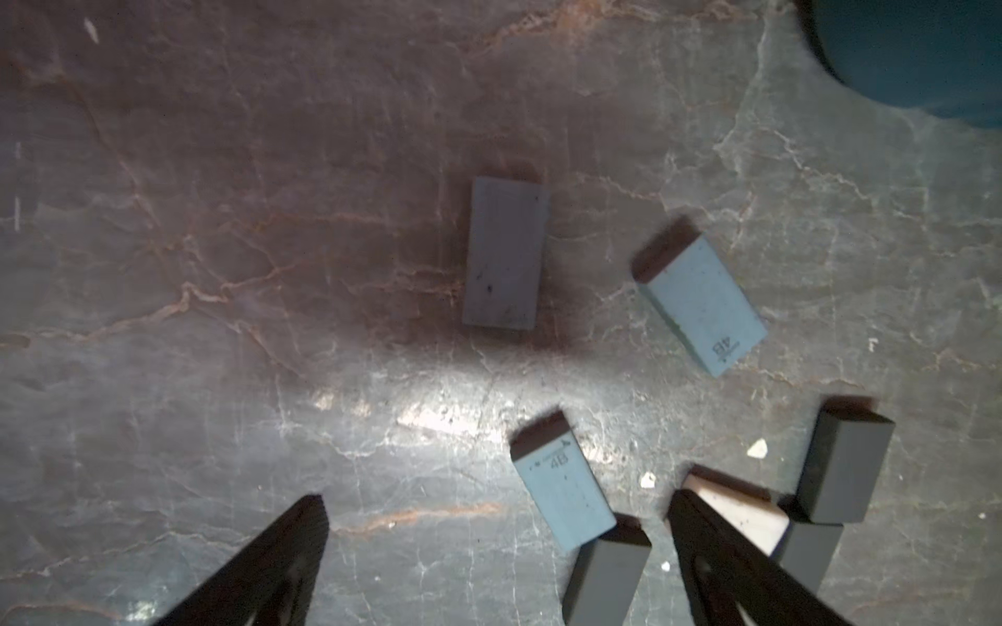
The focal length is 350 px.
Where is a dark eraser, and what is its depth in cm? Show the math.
Location: (604, 574)
Edge pixels: (574, 561), (637, 585)
Apparent size = √((637 − 574)² + (585 − 561)²) = 67 px
True size ≈ 2.7 cm
Depth = focal length × true size ÷ apparent size = 350 × 2.7 ÷ 67 = 14.1 cm
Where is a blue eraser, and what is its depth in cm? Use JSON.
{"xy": [564, 493], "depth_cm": 13.4}
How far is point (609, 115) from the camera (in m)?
0.12
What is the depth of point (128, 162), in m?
0.11
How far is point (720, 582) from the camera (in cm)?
7.5
